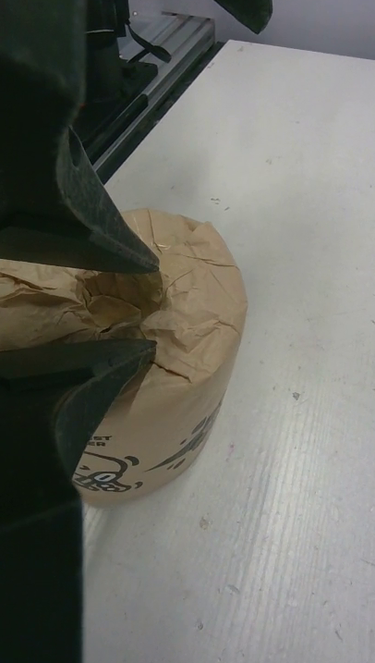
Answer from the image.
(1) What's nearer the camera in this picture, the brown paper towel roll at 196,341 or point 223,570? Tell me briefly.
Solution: That's the brown paper towel roll at 196,341.
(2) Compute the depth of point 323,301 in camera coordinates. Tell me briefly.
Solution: That's 29.7 centimetres.
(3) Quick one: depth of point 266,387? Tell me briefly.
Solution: About 25.9 centimetres from the camera.
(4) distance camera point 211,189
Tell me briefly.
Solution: About 37.5 centimetres.
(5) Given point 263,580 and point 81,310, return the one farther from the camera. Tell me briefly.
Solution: point 263,580
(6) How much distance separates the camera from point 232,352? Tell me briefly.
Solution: It's roughly 14.9 centimetres from the lens.
